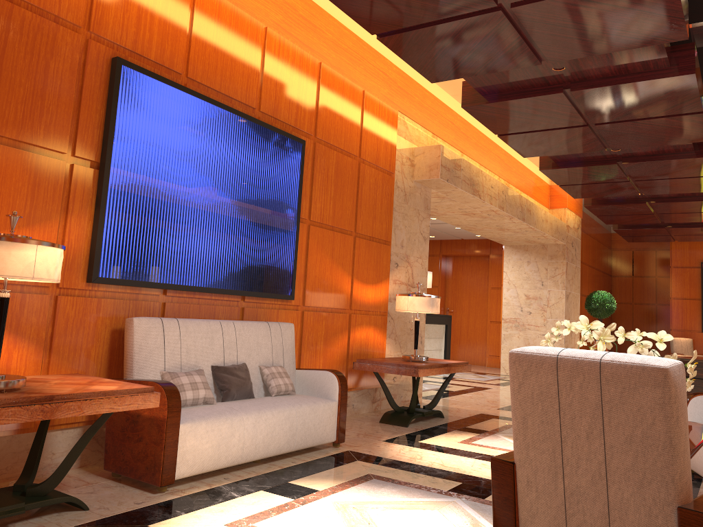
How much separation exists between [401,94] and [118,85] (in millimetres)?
4076

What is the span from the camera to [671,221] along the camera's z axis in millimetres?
12183

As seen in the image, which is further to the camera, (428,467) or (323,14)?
(323,14)

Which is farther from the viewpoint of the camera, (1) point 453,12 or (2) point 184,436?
(1) point 453,12

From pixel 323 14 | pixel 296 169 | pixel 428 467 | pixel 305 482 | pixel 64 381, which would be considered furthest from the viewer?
pixel 323 14

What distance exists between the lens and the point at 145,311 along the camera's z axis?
4.11m

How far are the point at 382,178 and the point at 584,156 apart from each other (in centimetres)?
325

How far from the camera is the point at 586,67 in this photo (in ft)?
18.0

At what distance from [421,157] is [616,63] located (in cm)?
268

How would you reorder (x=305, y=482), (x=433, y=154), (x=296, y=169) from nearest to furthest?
(x=305, y=482) → (x=296, y=169) → (x=433, y=154)

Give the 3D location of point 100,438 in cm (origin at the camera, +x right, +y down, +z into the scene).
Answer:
(-159, 127, 386)

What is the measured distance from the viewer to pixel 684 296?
1533 cm

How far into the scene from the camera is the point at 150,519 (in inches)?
115

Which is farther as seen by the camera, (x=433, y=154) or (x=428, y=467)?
(x=433, y=154)

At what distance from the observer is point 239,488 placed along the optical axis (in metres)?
3.50

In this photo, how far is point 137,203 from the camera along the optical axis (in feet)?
13.1

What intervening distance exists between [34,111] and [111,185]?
0.61 meters

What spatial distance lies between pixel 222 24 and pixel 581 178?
6343 mm

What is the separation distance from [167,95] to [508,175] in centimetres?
748

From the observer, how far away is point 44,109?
3.54 meters

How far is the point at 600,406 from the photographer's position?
71.4 inches

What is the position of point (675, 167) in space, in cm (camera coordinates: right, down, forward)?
(441, -97, 826)

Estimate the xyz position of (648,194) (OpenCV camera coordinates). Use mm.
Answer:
(4859, -731, 9955)
